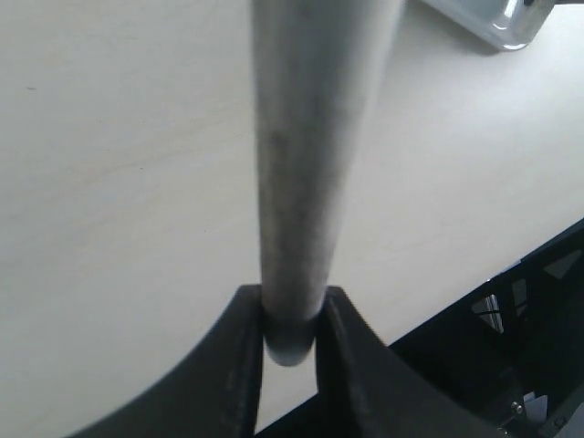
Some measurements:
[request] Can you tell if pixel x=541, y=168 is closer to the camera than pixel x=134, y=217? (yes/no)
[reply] no
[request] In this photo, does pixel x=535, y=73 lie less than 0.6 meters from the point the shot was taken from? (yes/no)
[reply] yes
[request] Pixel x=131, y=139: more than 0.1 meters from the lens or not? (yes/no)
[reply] yes
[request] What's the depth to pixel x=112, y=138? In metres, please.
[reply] 0.25 meters
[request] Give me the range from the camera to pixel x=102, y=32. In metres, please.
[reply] 0.25 meters
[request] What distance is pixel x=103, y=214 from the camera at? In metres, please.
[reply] 0.25 meters
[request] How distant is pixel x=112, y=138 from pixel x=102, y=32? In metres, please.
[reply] 0.06 meters
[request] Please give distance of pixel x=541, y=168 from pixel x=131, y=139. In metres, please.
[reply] 0.34 meters
